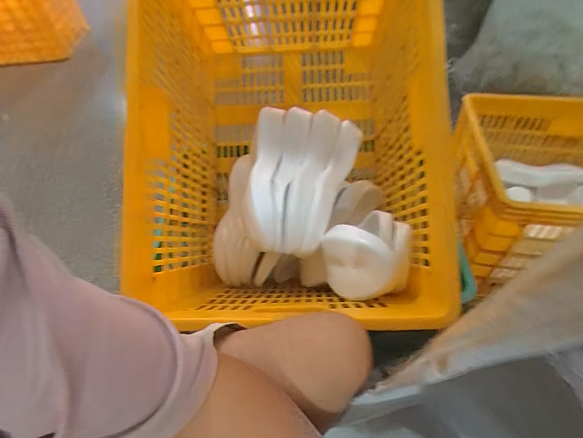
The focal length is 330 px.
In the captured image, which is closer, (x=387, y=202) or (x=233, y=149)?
(x=387, y=202)

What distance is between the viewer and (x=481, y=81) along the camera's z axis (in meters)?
1.71

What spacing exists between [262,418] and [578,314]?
0.767 ft

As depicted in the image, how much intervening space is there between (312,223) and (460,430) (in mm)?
401

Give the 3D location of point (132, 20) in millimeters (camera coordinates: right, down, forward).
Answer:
(-274, -341, 563)

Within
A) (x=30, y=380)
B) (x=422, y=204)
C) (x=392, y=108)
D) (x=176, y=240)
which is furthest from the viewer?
(x=392, y=108)

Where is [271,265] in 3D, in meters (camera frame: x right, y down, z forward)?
(-0.046, 0.106, 0.737)

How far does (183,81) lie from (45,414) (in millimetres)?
629

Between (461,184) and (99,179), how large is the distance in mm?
1479

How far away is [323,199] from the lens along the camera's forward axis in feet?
2.11

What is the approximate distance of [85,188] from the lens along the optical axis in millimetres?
1398

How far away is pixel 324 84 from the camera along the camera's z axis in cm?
94.5

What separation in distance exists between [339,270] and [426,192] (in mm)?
198

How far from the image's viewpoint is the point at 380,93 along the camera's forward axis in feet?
2.90

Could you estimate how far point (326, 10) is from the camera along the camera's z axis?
0.89 m

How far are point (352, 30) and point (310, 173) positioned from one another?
50.8 centimetres

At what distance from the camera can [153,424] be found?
0.741 ft

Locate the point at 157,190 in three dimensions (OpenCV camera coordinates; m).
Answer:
(-0.223, -0.048, 0.542)

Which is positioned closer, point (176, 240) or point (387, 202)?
point (176, 240)

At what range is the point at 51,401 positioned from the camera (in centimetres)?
17.7

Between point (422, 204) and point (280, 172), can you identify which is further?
point (280, 172)

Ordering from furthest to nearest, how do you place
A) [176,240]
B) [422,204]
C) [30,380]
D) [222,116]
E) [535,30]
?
1. [535,30]
2. [222,116]
3. [176,240]
4. [422,204]
5. [30,380]

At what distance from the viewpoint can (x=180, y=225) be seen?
2.115ft
